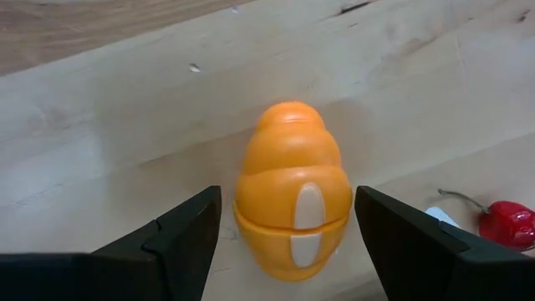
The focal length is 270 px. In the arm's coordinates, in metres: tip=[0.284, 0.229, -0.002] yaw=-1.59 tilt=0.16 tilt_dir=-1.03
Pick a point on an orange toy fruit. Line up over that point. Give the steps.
Orange toy fruit: at (292, 191)
Going straight down, the gripper lands at: (294, 200)
Gap right in the image ≈ -0.005 m
Gap up in the image ≈ 0.012 m
Image right, in the arm's axes = (cos(yaw), sin(yaw)) = (cos(-1.59), sin(-1.59)) = (-0.019, -1.000)
Image up, in the arm's axes = (-sin(yaw), cos(yaw)) = (1.000, -0.019)
Move = gap right × image right + gap up × image up = -0.005 × (-0.019, -1.000) + 0.012 × (1.000, -0.019) = (0.012, 0.005) m
New position = tip + move = (0.284, 0.229) + (0.012, 0.005) = (0.296, 0.234) m
Length of the move = √(0.012² + 0.005²) = 0.013 m
Lined up before the move (within 0.02 m)? 0.013 < 0.02, so yes
